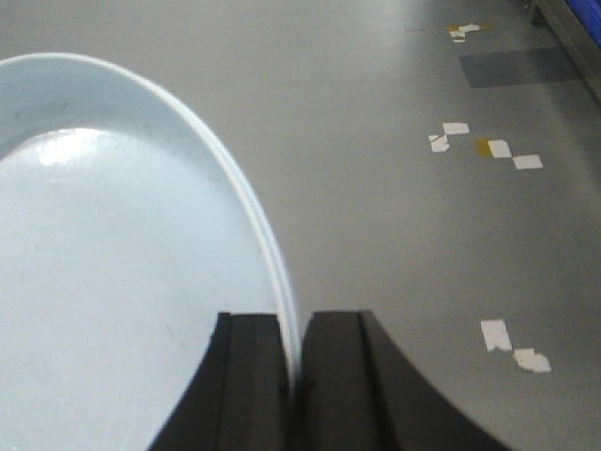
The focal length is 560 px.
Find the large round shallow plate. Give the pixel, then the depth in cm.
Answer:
(77, 287), 17.5 cm

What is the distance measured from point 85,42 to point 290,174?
113.2cm

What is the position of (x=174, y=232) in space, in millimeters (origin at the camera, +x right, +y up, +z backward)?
(-37, -2, -164)

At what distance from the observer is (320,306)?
128.1 centimetres

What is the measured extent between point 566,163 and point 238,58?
3.706 feet

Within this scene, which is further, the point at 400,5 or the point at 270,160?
the point at 400,5

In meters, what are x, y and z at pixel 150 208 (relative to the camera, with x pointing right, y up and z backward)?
(-0.045, 0.005, -0.168)

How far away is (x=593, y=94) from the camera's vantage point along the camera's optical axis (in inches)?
67.28

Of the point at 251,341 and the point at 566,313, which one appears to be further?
the point at 566,313

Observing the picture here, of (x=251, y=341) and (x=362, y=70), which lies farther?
(x=362, y=70)

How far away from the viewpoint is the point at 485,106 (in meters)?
1.704

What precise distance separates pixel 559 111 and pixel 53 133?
1.724 m

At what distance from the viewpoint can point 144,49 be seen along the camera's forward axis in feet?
6.943

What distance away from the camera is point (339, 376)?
0.312ft

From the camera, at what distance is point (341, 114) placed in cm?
173.3

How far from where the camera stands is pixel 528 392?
1.126 meters

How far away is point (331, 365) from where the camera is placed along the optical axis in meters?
0.098

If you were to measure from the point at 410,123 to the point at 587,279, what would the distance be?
65.5 centimetres
